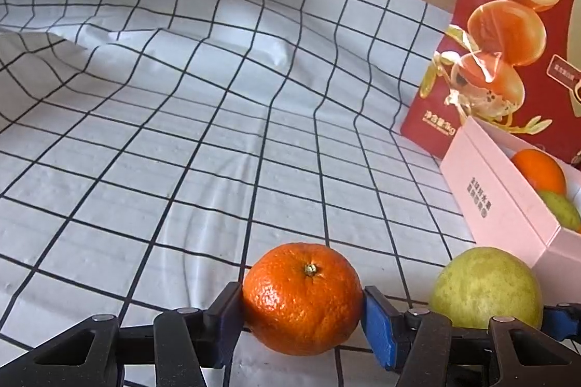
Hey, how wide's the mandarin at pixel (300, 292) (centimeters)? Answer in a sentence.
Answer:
The breadth of the mandarin at pixel (300, 292) is about 4.3 cm.
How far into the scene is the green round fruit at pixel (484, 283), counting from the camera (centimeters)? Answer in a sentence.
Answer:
In camera coordinates, the green round fruit at pixel (484, 283) has a depth of 15.6 cm.
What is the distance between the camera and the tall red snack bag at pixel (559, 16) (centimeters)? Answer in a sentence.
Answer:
From the viewpoint of this photo, the tall red snack bag at pixel (559, 16) is 31.5 cm away.
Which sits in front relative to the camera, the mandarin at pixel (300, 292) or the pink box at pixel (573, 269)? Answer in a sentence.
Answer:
For the mandarin at pixel (300, 292) versus the pink box at pixel (573, 269), closer to the camera is the mandarin.
